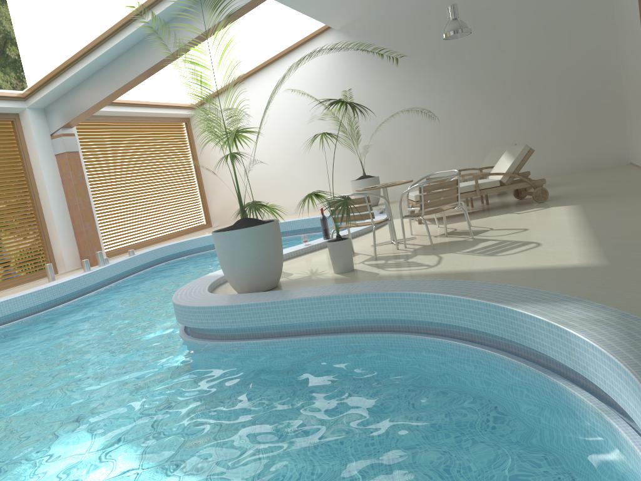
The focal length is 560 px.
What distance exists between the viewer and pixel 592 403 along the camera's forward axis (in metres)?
2.61

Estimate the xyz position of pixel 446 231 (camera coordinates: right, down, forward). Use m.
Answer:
(1.48, -0.11, 6.53)

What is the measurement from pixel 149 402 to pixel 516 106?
34.8 feet

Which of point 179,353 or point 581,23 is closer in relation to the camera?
point 179,353

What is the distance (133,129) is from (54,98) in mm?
3170

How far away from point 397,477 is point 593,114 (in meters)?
11.1

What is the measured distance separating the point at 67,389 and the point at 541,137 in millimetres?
10660

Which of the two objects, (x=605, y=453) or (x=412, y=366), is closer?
(x=605, y=453)

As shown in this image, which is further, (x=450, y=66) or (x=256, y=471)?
(x=450, y=66)

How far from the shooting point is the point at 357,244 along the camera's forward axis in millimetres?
7230

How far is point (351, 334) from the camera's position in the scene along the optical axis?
4.33 meters

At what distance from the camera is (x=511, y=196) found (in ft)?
31.1

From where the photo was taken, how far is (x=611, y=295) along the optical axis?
332 cm

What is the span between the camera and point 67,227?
10489mm

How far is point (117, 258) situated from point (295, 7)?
19.2ft

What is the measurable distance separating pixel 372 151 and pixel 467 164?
2.23m

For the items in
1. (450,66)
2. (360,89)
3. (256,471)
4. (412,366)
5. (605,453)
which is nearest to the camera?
(605,453)

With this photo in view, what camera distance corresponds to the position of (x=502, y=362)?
3.29 metres

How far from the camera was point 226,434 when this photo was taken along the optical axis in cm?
301

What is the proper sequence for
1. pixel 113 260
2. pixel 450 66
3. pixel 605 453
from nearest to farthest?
pixel 605 453 < pixel 113 260 < pixel 450 66

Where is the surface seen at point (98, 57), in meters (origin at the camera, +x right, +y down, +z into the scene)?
(-3.70, -3.04, 9.26)

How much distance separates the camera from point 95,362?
4.89 m

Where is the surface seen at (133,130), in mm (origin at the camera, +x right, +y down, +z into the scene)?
(-4442, -2603, 13153)
